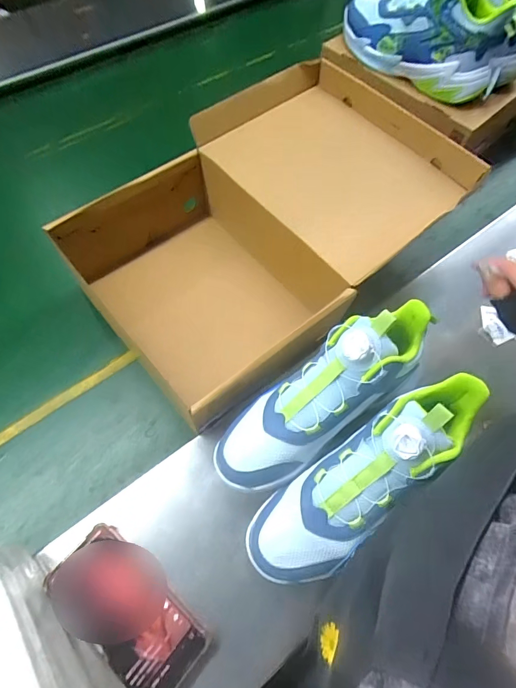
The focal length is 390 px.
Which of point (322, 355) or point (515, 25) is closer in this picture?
point (322, 355)

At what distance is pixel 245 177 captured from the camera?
0.540m

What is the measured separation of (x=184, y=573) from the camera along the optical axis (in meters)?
0.411

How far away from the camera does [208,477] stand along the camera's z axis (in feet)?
1.475

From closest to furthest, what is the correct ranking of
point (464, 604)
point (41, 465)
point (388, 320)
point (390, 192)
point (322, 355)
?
point (464, 604), point (388, 320), point (322, 355), point (41, 465), point (390, 192)

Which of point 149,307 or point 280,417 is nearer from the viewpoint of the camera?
point 280,417

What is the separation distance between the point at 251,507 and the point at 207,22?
1.068 meters

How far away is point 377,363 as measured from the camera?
375 mm

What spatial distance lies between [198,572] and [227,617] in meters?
0.050

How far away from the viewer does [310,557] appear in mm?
369

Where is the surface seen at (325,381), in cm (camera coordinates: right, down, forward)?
(6.8, 3.8, 39.4)

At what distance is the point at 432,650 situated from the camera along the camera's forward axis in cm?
16.4

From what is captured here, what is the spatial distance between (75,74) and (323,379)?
860 millimetres

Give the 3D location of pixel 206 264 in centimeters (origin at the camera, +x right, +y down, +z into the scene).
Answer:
(-8.4, -13.0, 63.3)

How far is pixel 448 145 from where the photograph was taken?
0.551 m

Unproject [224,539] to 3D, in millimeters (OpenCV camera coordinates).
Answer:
(-36, 211, 420)

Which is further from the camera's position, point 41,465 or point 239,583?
point 41,465

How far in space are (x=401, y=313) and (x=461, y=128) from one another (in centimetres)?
39.9

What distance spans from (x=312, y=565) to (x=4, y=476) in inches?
14.98

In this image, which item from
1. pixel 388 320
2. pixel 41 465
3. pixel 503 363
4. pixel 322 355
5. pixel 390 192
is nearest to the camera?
pixel 388 320

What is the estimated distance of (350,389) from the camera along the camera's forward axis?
15.35 inches

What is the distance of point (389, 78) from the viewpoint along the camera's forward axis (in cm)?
66.4

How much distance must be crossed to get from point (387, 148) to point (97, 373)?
55.0 cm
